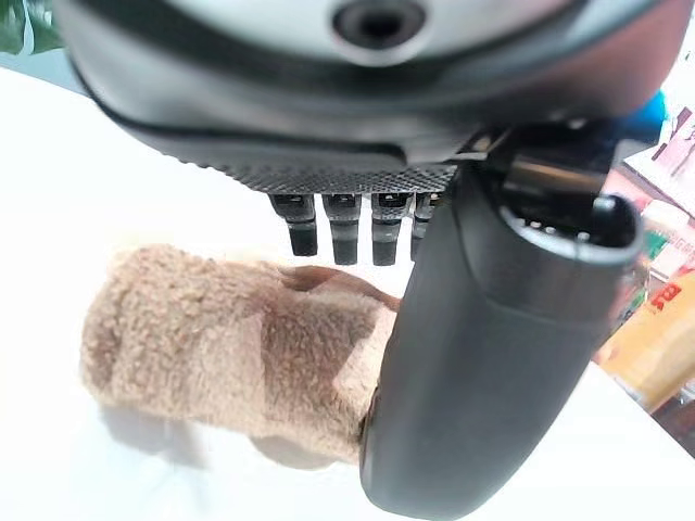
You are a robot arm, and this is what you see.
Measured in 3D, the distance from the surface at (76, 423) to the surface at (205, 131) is 151 millimetres.
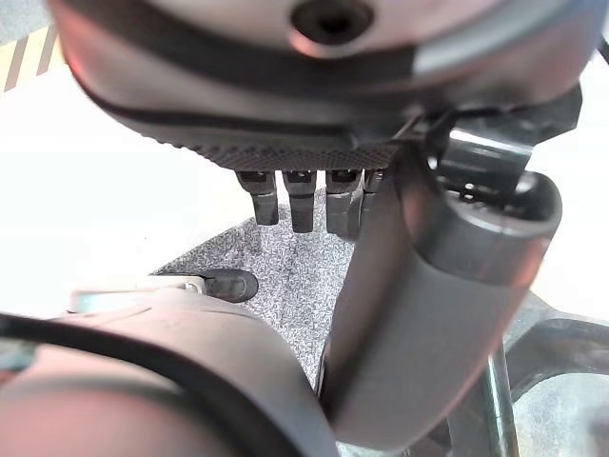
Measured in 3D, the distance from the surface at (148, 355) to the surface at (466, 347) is 76 millimetres.
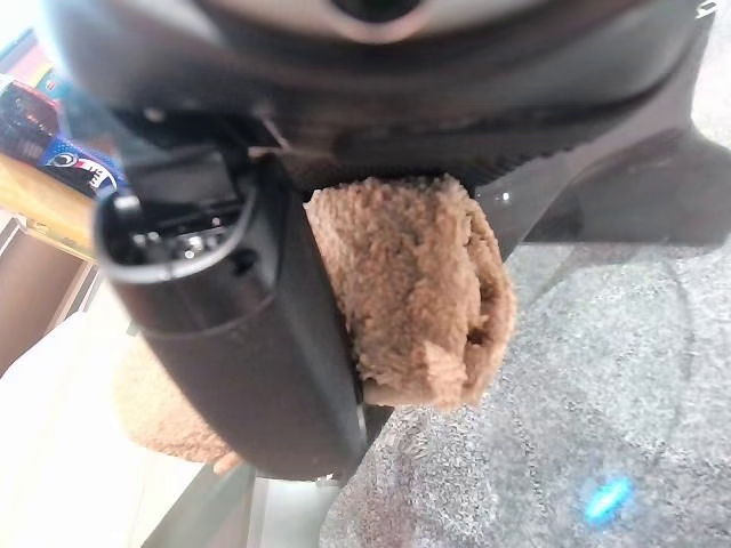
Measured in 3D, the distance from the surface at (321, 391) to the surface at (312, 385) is 3 millimetres.
